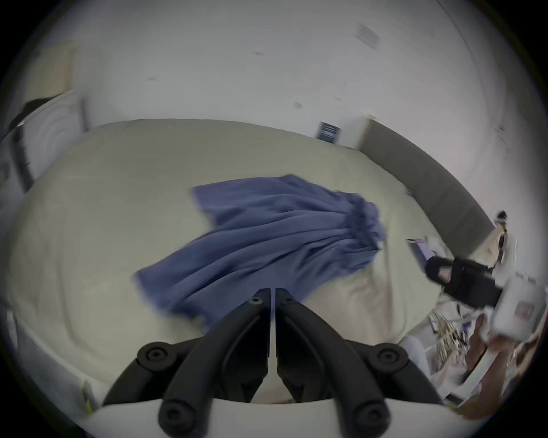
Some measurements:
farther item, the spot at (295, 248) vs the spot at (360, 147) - the spot at (360, 147)
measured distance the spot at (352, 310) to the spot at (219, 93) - 48.9 inches
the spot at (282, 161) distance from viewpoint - 21.0 inches
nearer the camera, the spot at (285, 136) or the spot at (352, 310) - the spot at (352, 310)
